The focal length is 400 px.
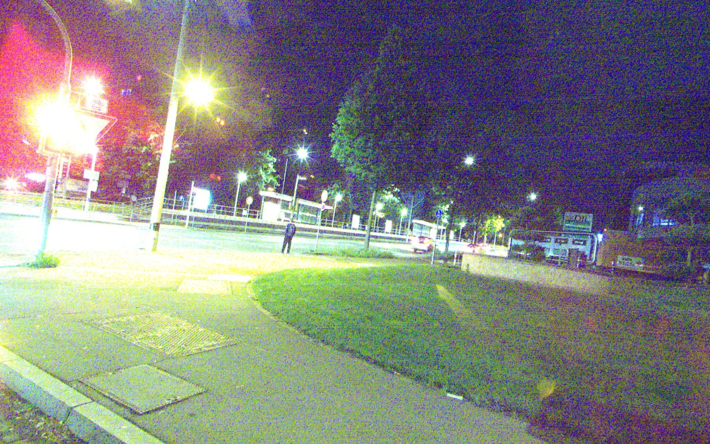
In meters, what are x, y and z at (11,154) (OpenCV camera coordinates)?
(-35.34, -6.71, 42.28)

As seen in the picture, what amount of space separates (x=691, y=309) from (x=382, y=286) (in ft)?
17.6

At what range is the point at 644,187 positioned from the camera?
51.2 m

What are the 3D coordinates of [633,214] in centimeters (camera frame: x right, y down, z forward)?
(3766, -92, 5430)

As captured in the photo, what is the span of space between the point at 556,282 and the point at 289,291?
5.01 meters

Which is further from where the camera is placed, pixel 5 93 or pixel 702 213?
pixel 5 93

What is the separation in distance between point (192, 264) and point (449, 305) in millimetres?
7569

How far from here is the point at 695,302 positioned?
27.2 ft

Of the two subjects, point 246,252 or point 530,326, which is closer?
point 530,326

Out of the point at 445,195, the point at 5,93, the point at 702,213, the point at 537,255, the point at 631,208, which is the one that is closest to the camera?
the point at 702,213

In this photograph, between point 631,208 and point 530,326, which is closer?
point 530,326

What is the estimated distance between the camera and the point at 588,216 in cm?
5791

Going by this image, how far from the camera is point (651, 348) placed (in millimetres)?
4939

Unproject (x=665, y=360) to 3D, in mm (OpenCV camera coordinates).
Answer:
(3628, 1561, 4645)

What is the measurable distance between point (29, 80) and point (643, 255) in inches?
3037

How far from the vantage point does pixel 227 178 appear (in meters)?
57.5

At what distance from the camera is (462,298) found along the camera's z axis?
6488 mm

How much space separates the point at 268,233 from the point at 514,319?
33.1 meters

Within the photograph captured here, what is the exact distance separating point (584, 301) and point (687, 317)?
160cm

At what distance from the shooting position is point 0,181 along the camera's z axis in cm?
4852

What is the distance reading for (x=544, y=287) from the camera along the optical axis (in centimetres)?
692

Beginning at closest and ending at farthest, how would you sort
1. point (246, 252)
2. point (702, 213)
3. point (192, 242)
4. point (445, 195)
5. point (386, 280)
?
point (386, 280)
point (702, 213)
point (246, 252)
point (192, 242)
point (445, 195)

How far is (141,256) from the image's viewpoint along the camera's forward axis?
11998 mm
